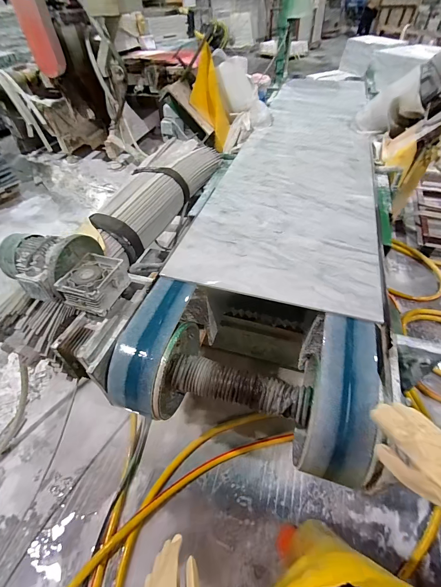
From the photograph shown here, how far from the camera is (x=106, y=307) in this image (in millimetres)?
756

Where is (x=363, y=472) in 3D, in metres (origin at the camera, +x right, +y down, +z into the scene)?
(0.282, 0.355, 0.560)

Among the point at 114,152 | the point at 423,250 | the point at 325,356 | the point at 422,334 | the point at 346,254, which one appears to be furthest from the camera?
the point at 114,152

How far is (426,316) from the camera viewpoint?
5.018 feet

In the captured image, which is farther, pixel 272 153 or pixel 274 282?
pixel 272 153

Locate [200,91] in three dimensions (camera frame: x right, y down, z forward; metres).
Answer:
(-0.099, -1.018, 1.425)

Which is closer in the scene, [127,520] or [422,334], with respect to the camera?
[127,520]

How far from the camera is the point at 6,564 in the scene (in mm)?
910

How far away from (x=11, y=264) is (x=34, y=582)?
100.1 cm

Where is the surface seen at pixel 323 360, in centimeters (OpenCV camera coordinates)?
(23.1, 15.0, 63.7)

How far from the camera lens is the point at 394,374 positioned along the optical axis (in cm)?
64.0

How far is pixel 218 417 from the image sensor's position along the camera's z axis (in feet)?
4.244

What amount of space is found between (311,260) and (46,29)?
244.5 cm

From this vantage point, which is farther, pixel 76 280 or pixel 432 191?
pixel 432 191

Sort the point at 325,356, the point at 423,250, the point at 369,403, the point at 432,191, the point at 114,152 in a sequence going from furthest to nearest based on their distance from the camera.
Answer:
the point at 114,152
the point at 432,191
the point at 423,250
the point at 325,356
the point at 369,403

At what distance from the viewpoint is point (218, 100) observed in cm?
140.7

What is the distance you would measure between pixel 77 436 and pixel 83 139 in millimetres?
2265

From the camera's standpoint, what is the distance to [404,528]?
3.242 feet

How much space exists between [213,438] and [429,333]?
4.059 feet

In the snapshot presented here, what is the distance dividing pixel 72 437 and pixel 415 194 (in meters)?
2.584

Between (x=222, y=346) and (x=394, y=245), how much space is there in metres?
1.412

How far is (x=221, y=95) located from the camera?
1.421 m

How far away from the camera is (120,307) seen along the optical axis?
784 mm
